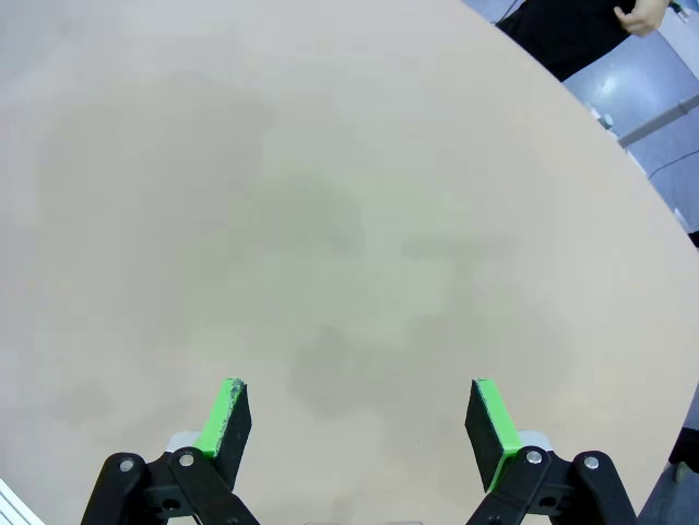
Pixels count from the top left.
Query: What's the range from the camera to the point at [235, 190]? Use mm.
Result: 246 mm
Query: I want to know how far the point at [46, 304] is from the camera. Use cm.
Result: 21.2 cm
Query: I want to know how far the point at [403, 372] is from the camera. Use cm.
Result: 24.8 cm
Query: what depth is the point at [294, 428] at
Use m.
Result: 0.232 m
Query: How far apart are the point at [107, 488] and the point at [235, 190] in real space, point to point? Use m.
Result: 0.203 m
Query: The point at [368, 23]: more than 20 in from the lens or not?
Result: No
